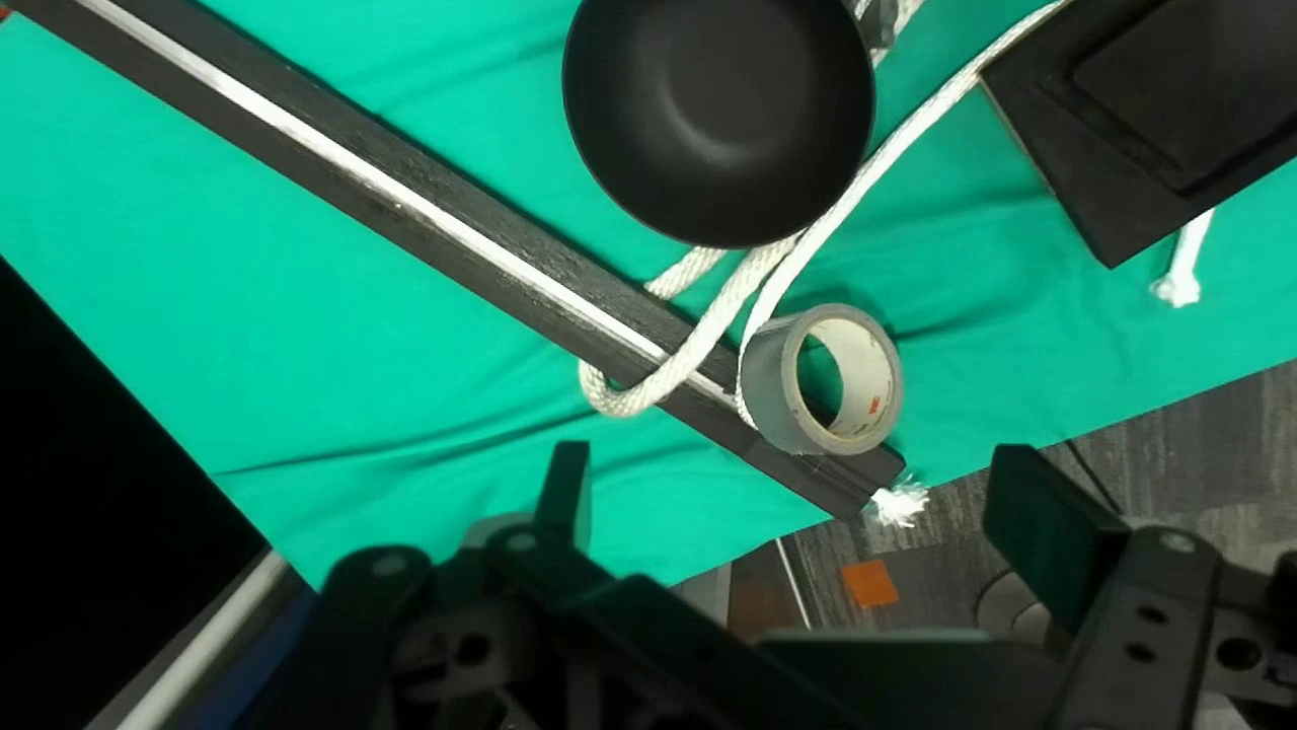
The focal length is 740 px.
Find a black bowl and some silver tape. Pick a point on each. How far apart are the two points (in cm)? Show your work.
Black bowl: pixel (719, 122), depth ≈ 47.2 cm
Silver tape: pixel (772, 384), depth ≈ 46.8 cm
Offset in the image plane ≈ 17.0 cm
Depth offset = 47.2 - 46.8 = 0.4 cm
Straight-line distance = sqrt(offset in the image plane^2 + depth offset^2) = sqrt(17.0^2 + 0.4^2) = 17.0 cm
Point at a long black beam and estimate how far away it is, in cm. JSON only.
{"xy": [446, 219], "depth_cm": 50.3}
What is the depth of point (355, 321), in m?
0.572
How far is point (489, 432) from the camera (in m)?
0.600
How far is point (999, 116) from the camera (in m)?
0.461
